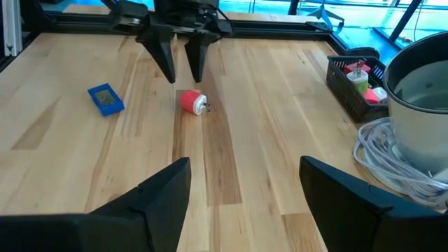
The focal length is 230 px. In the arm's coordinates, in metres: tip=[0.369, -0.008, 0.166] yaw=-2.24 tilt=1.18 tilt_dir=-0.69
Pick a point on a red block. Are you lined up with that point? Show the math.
Red block: at (190, 101)
Going straight down, the gripper lands: below the picture
Gap right in the picture ≈ -0.065 m
Gap up in the picture ≈ 0.225 m
Picture right, in the arm's axes = (cos(yaw), sin(yaw)) = (cos(-2.24), sin(-2.24)) = (-0.620, -0.784)
Picture up, in the arm's axes = (-sin(yaw), cos(yaw)) = (0.784, -0.620)
Move = gap right · picture right + gap up · picture up = -0.065 · (-0.620, -0.784) + 0.225 · (0.784, -0.620) = (0.217, -0.089) m
Goal = tip + move = (0.369, -0.008) + (0.217, -0.089) = (0.586, -0.097) m
Length of the move = √(0.217² + (-0.089)²) = 0.235 m
Lined up (within 0.02 m)? 0.235 ≥ 0.02, so no
